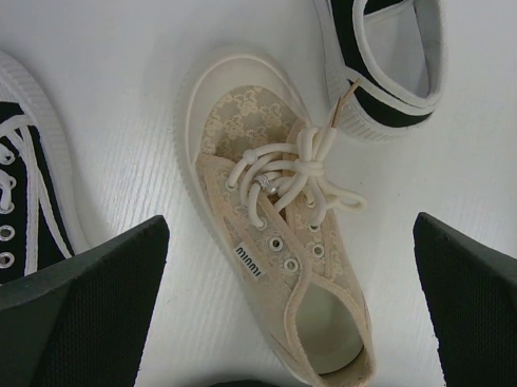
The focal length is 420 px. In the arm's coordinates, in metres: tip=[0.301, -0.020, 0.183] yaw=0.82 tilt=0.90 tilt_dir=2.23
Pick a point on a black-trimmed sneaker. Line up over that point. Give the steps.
Black-trimmed sneaker: pixel (13, 216)
Going straight down, the gripper lands at: (255, 202)
Offset right in the image ≈ -0.140 m
Offset up in the image ≈ -0.007 m
Image right, in the arm's axes = (cos(yaw), sin(yaw)) = (cos(0.82), sin(0.82)) = (0.682, 0.731)
Image up, in the arm's axes = (-sin(yaw), cos(yaw)) = (-0.731, 0.682)
Move = offset right * image right + offset up * image up = -0.140 * (0.682, 0.731) + (-0.007) * (-0.731, 0.682) = (-0.090, -0.107) m
Target = tip + move = (0.301, -0.020) + (-0.090, -0.107) = (0.211, -0.127) m
Distance to move = sqrt((-0.090)^2 + (-0.107)^2) = 0.140 m
Already lined up (within 0.02 m)? 0.140 >= 0.02, so no
